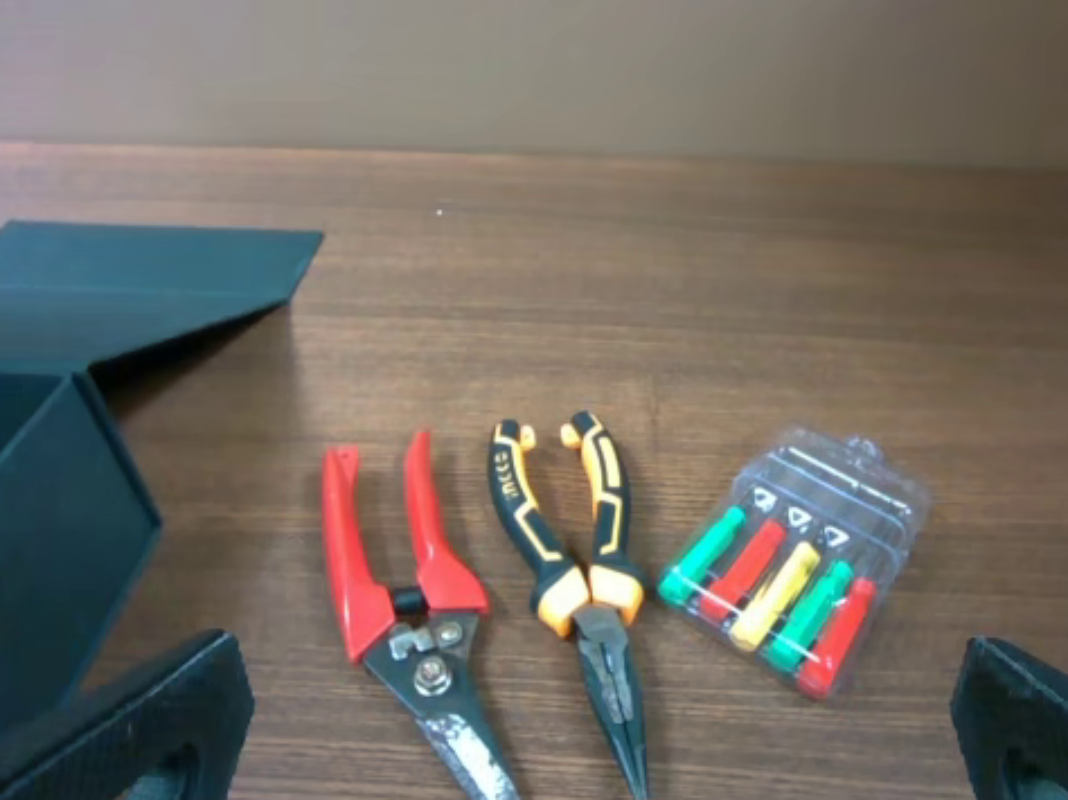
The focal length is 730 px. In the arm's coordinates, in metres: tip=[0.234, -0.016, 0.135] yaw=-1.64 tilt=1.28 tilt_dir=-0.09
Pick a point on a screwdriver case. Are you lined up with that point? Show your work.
Screwdriver case: at (778, 578)
Spot straight below the gripper: below the image
Offset right in the image ≈ 0.075 m
Offset up in the image ≈ 0.117 m
Image right, in the arm's axes = (cos(yaw), sin(yaw)) = (cos(-1.64), sin(-1.64)) = (-0.069, -0.998)
Image up, in the arm's axes = (-sin(yaw), cos(yaw)) = (0.998, -0.069)
Move = offset right × image right + offset up × image up = 0.075 × (-0.069, -0.998) + 0.117 × (0.998, -0.069) = (0.112, -0.083) m
Target = tip + move = (0.234, -0.016) + (0.112, -0.083) = (0.346, -0.099) m
Distance to move = √(0.112² + (-0.083)²) = 0.139 m
Lined up (within 0.02 m)? 0.139 ≥ 0.02, so no
